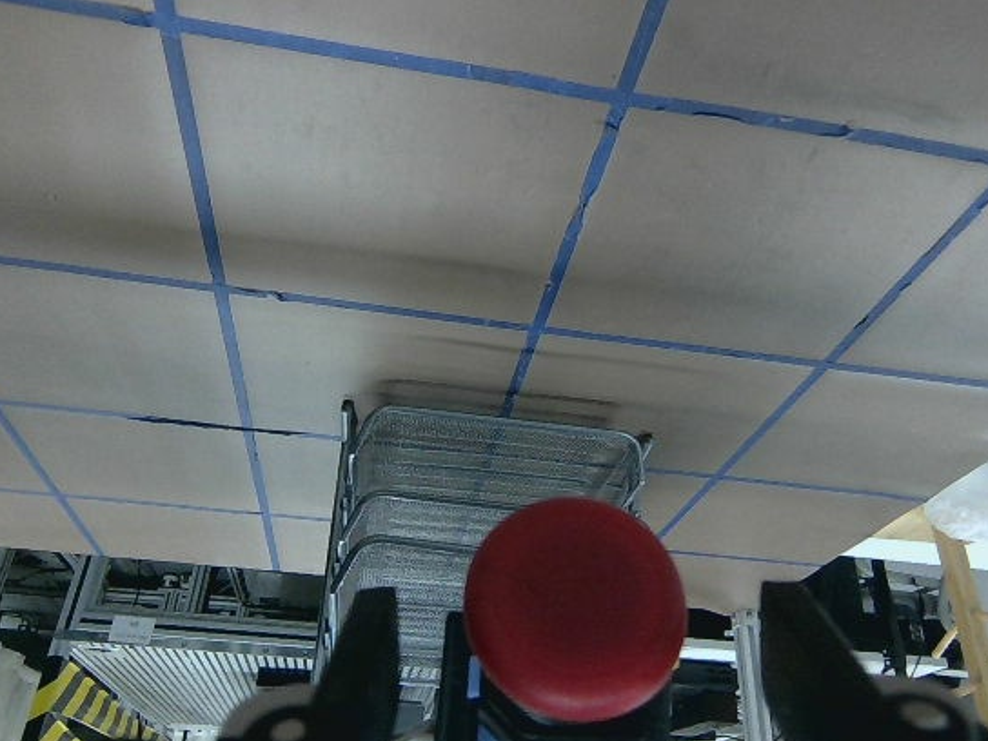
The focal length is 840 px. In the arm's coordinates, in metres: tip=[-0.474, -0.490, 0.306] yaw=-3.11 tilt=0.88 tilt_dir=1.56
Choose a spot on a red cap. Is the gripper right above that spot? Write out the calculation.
Red cap: at (574, 594)
Where the gripper would land: above the image
Error right in the image ≈ 0.002 m
Error up in the image ≈ -0.030 m
Image right, in the arm's axes = (cos(yaw), sin(yaw)) = (cos(-3.11), sin(-3.11)) = (-1.000, -0.032)
Image up, in the arm's axes = (-sin(yaw), cos(yaw)) = (0.032, -1.000)
Move = error right × image right + error up × image up = 0.002 × (-1.000, -0.032) + (-0.030) × (0.032, -1.000) = (-0.003, 0.030) m
New position = tip + move = (-0.474, -0.490) + (-0.003, 0.030) = (-0.477, -0.460) m
Distance to move = √((-0.003)² + 0.030²) = 0.030 m
Lined up (within 0.02 m)? 0.030 ≥ 0.02, so no
